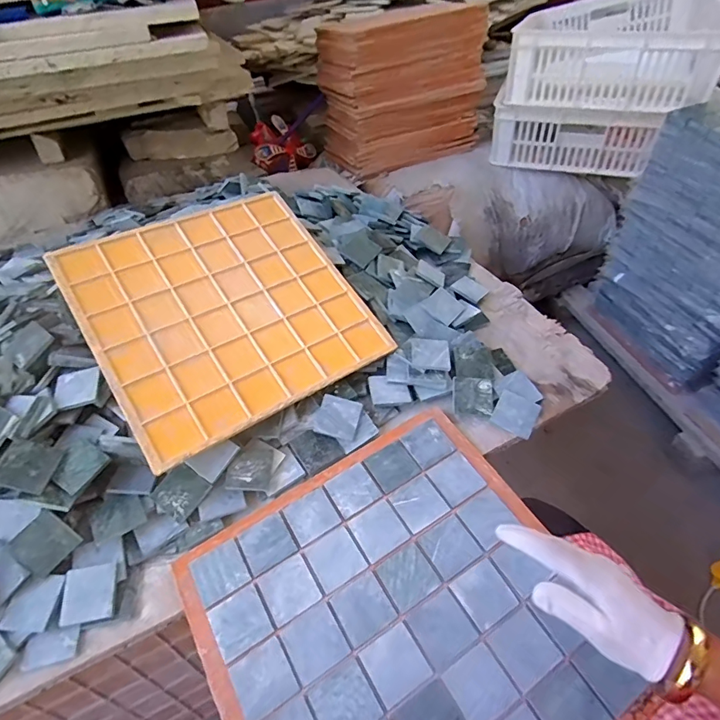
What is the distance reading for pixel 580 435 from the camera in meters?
1.030

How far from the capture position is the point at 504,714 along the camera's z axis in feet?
1.224

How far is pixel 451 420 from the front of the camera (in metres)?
0.553

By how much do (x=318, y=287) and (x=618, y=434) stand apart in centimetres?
79.7

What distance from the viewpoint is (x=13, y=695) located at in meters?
0.408

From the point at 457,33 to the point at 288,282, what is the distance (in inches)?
32.22

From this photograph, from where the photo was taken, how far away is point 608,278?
1.194 m

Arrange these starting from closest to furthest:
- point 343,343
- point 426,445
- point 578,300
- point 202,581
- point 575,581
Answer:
point 575,581 < point 202,581 < point 426,445 < point 343,343 < point 578,300

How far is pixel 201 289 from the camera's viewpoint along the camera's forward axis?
579mm

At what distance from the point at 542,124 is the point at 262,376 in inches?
40.05

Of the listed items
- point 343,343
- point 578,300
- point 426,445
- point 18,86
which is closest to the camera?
point 426,445

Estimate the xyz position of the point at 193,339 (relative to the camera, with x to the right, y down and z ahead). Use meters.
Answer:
(-0.202, -0.025, 0.545)

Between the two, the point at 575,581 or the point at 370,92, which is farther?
the point at 370,92

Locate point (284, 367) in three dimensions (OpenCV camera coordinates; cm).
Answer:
(-9.3, 0.9, 55.2)

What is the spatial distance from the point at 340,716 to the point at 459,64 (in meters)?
1.267

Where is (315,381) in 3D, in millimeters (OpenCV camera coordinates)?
(-54, 26, 551)

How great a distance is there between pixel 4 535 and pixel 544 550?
1.701 feet

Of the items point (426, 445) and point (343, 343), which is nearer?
point (426, 445)

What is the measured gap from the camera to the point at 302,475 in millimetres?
518

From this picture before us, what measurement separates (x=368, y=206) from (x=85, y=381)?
547mm

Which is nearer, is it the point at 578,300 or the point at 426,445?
the point at 426,445

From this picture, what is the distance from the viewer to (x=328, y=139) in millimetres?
1269

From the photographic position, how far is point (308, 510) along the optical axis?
0.485 metres
